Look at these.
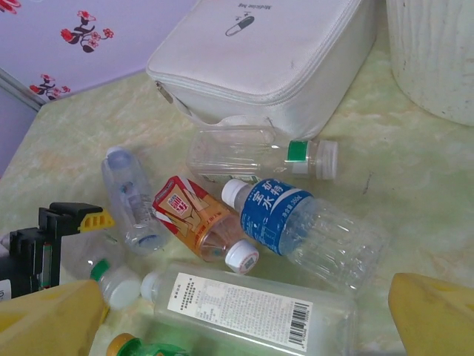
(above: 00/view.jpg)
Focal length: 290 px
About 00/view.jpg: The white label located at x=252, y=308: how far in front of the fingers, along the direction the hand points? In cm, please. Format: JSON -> {"value_cm": 9.3}
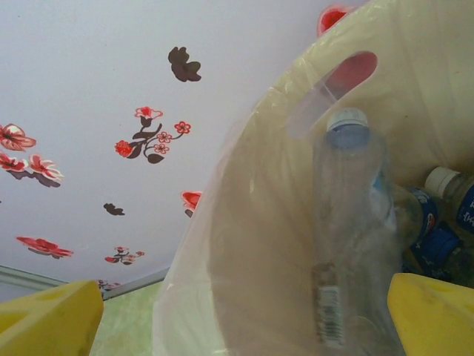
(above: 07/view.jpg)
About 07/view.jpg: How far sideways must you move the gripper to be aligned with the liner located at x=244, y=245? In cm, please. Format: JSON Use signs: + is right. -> {"right_cm": 0.2}
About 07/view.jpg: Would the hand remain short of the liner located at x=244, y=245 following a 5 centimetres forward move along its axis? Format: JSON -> {"value": true}
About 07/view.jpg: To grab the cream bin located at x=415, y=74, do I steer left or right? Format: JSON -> {"value": "right"}
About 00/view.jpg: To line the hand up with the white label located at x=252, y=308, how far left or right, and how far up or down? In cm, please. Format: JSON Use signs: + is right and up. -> {"right_cm": 0.8, "up_cm": -11.4}
